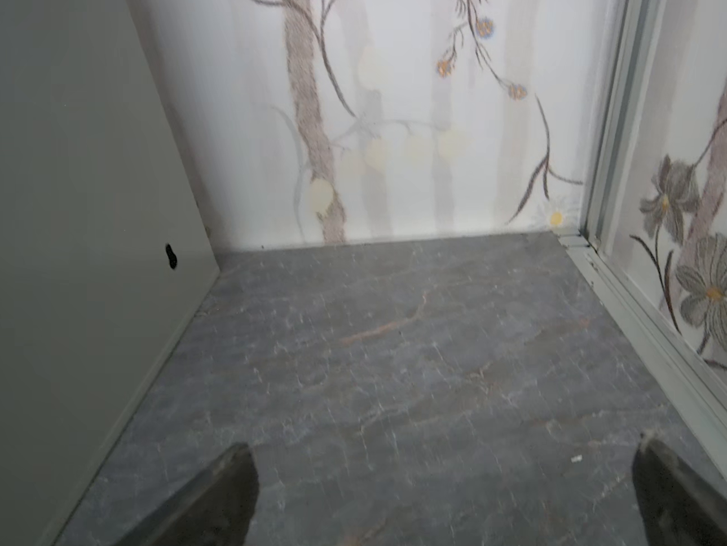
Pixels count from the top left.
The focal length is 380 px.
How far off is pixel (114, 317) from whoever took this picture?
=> 0.338 meters
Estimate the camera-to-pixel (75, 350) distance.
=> 0.303 meters
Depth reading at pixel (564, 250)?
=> 0.453 meters
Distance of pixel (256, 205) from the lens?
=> 0.567 meters
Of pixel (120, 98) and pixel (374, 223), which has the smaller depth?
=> Pixel (120, 98)
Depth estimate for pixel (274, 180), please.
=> 0.546 meters
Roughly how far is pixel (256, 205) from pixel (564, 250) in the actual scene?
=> 0.421 meters
